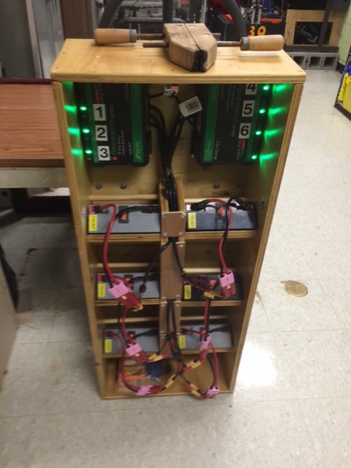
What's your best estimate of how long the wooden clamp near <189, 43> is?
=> 0.41m
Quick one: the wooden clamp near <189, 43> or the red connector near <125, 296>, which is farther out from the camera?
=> the red connector
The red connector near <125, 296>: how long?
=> 0.09m
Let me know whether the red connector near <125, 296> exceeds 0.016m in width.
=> yes
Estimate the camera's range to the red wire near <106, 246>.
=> 1.47m
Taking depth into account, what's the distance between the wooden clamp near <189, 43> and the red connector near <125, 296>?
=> 0.65m
